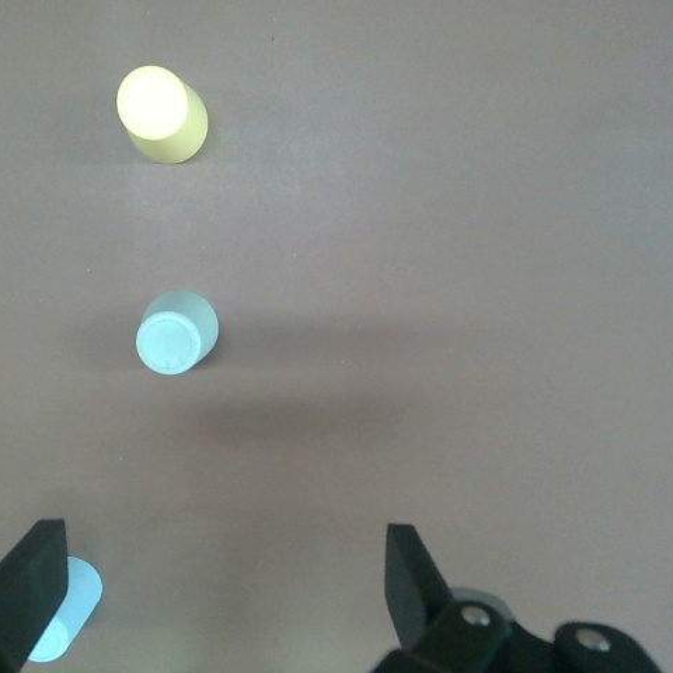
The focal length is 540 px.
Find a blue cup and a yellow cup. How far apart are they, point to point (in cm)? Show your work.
Blue cup: pixel (181, 328), depth ≈ 46.6 cm
Yellow cup: pixel (161, 112), depth ≈ 43.2 cm
Offset in the image plane ≈ 17.3 cm
Depth offset = 46.6 - 43.2 = 3.4 cm
Straight-line distance = sqrt(offset in the image plane^2 + depth offset^2) = sqrt(17.3^2 + 3.4^2) = 17.6 cm
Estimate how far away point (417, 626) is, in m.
0.121
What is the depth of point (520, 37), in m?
0.500
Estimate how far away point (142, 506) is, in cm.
59.1
